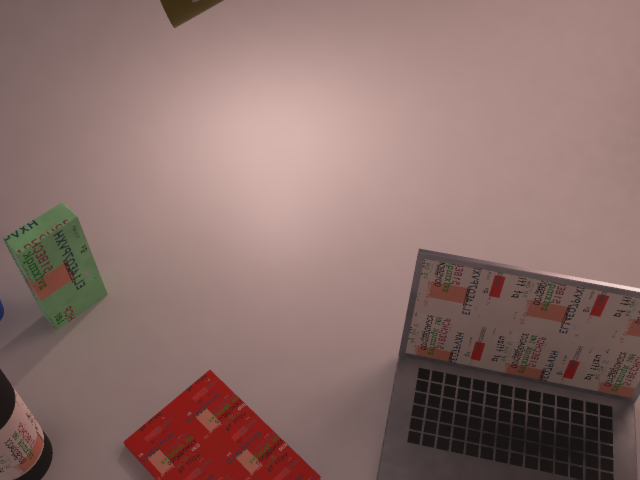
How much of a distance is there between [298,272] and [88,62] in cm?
65.1

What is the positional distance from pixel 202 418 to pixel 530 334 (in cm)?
44.6

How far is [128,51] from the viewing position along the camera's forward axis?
147.1 cm

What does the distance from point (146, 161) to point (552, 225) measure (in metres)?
0.694

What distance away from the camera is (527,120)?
136.3 centimetres

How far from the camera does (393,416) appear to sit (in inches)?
39.00

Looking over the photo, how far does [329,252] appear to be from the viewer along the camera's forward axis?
1172 millimetres

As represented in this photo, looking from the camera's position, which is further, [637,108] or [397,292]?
[637,108]

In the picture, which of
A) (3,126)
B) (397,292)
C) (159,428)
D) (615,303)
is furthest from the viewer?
(3,126)

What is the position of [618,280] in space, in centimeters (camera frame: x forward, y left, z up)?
(114.5, -46.1, -6.3)

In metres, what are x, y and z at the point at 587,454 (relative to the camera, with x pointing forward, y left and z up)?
(0.961, -0.347, -0.278)

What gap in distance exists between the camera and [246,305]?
3.640ft

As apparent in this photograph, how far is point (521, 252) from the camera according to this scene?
1.176 metres

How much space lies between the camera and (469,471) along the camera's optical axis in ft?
3.103

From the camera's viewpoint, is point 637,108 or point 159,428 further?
point 637,108

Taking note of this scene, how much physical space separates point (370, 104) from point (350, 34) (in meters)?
0.212

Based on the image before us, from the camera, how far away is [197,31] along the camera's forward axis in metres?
1.513
